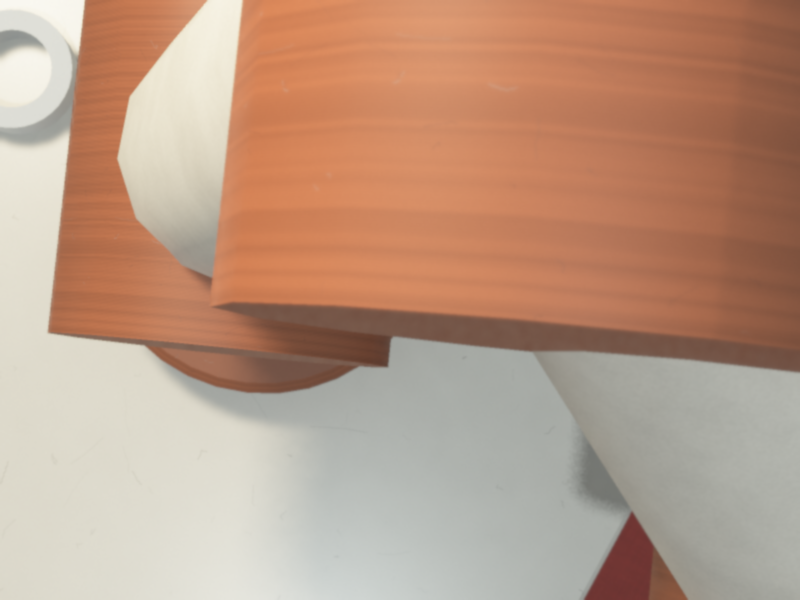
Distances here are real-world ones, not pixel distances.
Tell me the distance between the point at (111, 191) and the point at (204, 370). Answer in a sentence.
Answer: They're about 20.8 centimeters apart.
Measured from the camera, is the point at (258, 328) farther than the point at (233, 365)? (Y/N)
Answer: N
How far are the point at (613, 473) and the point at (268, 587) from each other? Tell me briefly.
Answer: Somewhere around 43.5 centimeters.
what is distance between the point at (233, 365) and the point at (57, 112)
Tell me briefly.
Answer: Around 13.1 centimeters, point to point.
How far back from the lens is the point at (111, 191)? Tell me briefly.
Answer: Estimated at 54.6 centimeters.
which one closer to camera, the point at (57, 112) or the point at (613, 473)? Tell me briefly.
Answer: Should be the point at (613, 473).
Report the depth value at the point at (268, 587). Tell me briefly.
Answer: Estimated at 77.5 centimeters.
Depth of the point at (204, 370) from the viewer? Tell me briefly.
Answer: 74.5 centimeters.
